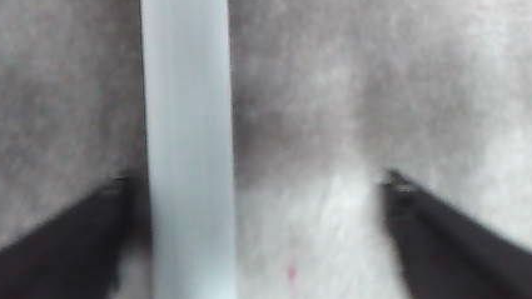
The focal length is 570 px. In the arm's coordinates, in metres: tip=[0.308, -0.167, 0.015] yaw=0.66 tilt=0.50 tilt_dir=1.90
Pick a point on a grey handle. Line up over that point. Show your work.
Grey handle: at (183, 89)
Where the gripper would land: (254, 188)
Gap right in the image ≈ -0.018 m
Gap up in the image ≈ 0.023 m
Image right, in the arm's axes = (cos(yaw), sin(yaw)) = (cos(0.66), sin(0.66)) = (0.790, 0.613)
Image up, in the arm's axes = (-sin(yaw), cos(yaw)) = (-0.613, 0.790)
Move = gap right × image right + gap up × image up = -0.018 × (0.790, 0.613) + 0.023 × (-0.613, 0.790) = (-0.028, 0.007) m
New position = tip + move = (0.308, -0.167) + (-0.028, 0.007) = (0.280, -0.160) m
Length of the move = √((-0.028)² + 0.007²) = 0.029 m
Lined up to begin with (within 0.02 m)? 0.029 ≥ 0.02, so no
